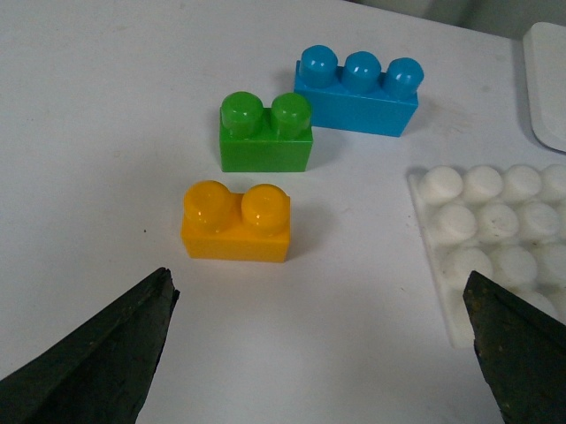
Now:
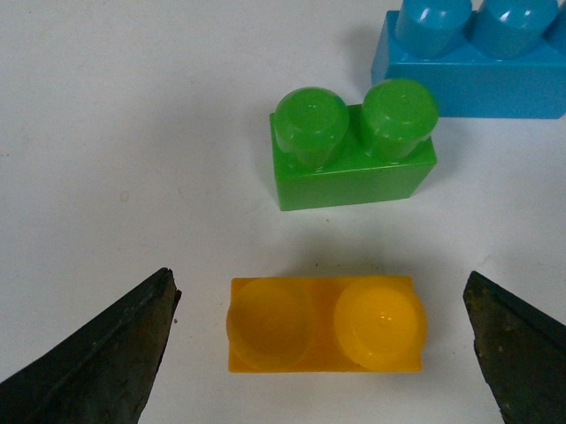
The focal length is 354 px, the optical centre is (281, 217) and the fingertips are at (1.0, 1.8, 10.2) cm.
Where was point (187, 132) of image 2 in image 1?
[164, 120]
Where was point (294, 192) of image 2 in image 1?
[230, 154]
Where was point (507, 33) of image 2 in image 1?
[358, 80]
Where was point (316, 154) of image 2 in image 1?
[243, 127]
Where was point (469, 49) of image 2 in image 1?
[339, 86]
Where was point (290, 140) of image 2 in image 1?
[229, 116]
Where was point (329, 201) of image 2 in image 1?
[253, 167]
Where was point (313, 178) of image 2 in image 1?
[242, 144]
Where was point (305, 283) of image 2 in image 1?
[229, 191]
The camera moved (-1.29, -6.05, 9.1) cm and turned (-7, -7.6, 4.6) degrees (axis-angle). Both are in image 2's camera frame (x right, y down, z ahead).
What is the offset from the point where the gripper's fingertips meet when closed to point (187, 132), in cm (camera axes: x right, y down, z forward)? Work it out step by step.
Match in image 1: (164, 120)
Lens distortion: small
With the camera's turn undone = (164, 120) rotated by (7, 7.6, -4.6) degrees = (202, 84)
Parallax in y = 84 - 132 = -48 px
Pixels from centre = 84 - 217 = -133 px
Depth = (focal length * move down - pixels from centre * move ahead) / parallax = (354 * (-6.05) - (-133) * 9.1) / (-48) = (-2141.7 - (-1210.3)) / (-48) = -931.4 / (-48) = 19.4 cm
Right of the camera = (x - centre x) * depth / focal length = (187 - 281) * 19.4 / 354 = -5.2 cm
Down from the camera = (y - centre y) * depth / focal length = (132 - 217) * 19.4 / 354 = -4.7 cm
Offset = (right, down, depth) - fingertips = (-5.2, -4.7, 19.4) - (1.0, 1.8, 10.2) = (-6.2, -6.5, 9.2) cm
Is that point where the fingertips would close? no
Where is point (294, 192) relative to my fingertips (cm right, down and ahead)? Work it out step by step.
Match in image 1: (230, 154)
Lens distortion: small
With the camera's turn undone = (230, 154) rotated by (7, 7.6, -4.6) degrees = (270, 112)
Parallax in y = 112 - 192 = -80 px
Pixels from centre = 112 - 217 = -105 px
Depth = (focal length * move down - pixels from centre * move ahead) / parallax = (354 * (-6.05) - (-105) * 9.1) / (-80) = (-2141.7 - (-955.5)) / (-80) = -1186.2 / (-80) = 14.8 cm
Right of the camera = (x - centre x) * depth / focal length = (294 - 281) * 14.8 / 354 = 0.5 cm
Down from the camera = (y - centre y) * depth / focal length = (192 - 217) * 14.8 / 354 = -1.0 cm
Offset = (right, down, depth) - fingertips = (0.5, -1.0, 14.8) - (1.0, 1.8, 10.2) = (-0.5, -2.8, 4.6) cm
Is that point where the fingertips would close? no
